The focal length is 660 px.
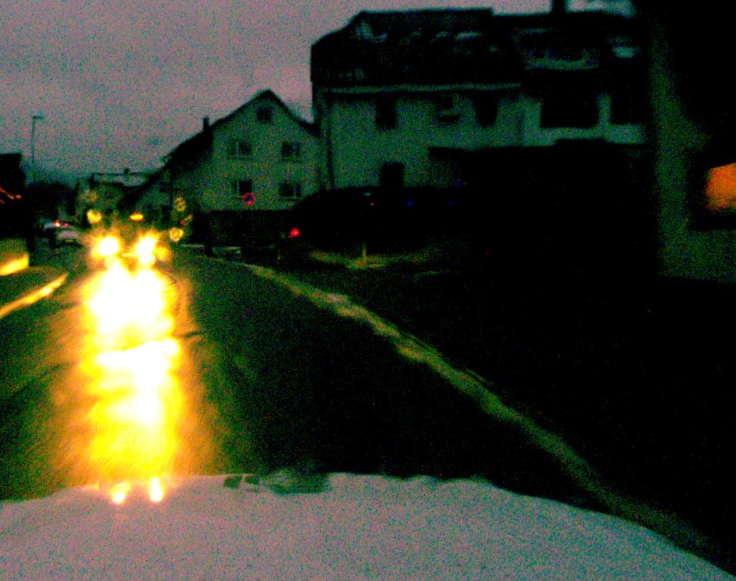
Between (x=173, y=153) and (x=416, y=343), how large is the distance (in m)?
49.7

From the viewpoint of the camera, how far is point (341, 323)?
10486mm

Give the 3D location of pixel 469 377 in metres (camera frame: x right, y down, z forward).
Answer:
(0.94, 0.81, 6.80)

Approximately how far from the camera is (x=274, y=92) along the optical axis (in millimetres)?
48532

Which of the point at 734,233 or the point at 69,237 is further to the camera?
the point at 69,237

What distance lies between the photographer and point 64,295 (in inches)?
570

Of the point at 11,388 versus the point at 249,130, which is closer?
the point at 11,388

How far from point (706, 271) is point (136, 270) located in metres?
19.8

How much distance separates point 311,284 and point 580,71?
16.6m

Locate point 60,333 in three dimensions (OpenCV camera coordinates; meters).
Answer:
(-4.64, 0.67, 9.59)

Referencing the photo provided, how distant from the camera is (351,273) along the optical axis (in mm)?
18433

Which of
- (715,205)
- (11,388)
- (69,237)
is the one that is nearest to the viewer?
(11,388)

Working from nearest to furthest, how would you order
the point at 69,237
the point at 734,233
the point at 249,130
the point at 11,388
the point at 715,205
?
the point at 11,388
the point at 734,233
the point at 715,205
the point at 69,237
the point at 249,130

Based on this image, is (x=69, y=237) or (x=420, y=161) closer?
(x=420, y=161)

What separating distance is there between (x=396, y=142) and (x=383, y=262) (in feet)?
23.1

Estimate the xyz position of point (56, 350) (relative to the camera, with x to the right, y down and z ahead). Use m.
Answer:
(-3.96, 0.77, 8.08)

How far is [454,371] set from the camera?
7080 millimetres

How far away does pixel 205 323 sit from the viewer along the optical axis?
10165 mm

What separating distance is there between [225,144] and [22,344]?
134 ft

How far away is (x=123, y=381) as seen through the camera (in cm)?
648

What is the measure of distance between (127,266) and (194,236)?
22.4m

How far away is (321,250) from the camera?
79.2 ft

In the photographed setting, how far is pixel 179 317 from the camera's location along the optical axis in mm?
10629
